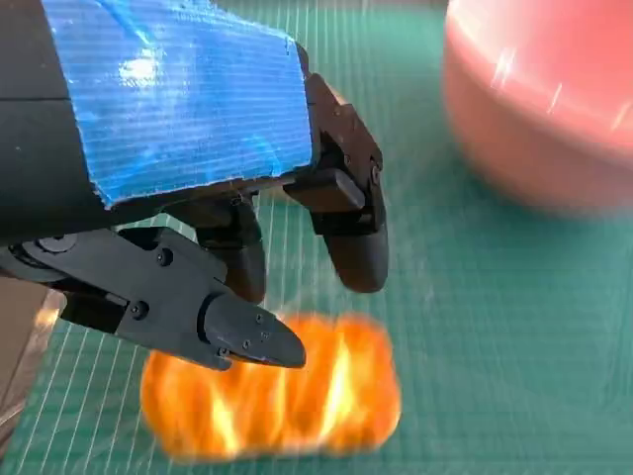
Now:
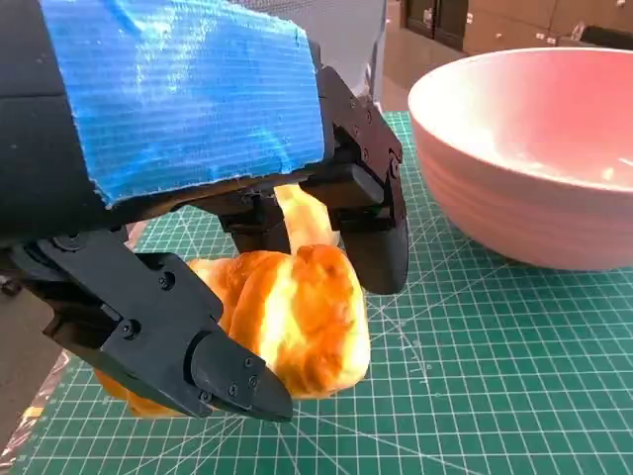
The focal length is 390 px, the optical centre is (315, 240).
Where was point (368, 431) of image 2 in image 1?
hidden
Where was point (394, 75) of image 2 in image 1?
out of view
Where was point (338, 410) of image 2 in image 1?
hidden
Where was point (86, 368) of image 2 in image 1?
hidden
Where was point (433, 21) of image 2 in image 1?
out of view
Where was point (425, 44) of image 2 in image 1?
out of view
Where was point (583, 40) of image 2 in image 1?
out of view
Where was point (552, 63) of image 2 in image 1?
out of view
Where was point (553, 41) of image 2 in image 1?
out of view
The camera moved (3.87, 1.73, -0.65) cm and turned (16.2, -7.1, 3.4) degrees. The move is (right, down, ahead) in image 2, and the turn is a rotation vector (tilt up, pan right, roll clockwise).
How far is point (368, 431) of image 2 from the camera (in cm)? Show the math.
In image 1: hidden, so can't triangulate
Depth by eye ≈ 18.7 cm
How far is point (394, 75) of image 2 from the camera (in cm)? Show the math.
In image 1: out of view, so can't triangulate
Depth by eye ≈ 230.2 cm
